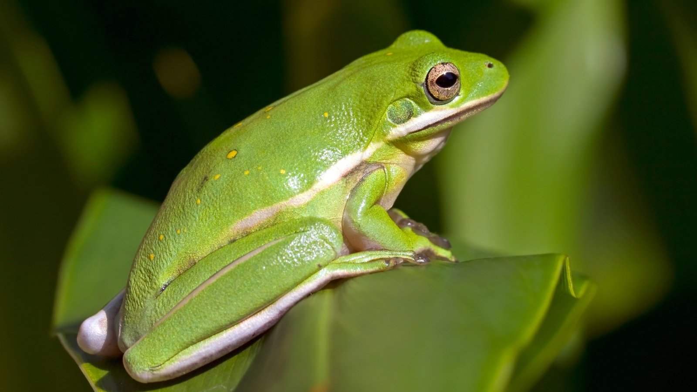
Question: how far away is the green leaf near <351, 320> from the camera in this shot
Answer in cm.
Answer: around 7.4 cm

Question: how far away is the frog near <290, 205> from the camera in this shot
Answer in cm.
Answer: around 9.4 cm

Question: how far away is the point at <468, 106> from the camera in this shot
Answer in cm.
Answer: around 10.1 cm

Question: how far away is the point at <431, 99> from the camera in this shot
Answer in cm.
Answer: around 10.1 cm

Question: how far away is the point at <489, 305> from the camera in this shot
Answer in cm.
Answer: around 7.0 cm

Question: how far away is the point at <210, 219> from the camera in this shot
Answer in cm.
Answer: around 9.1 cm

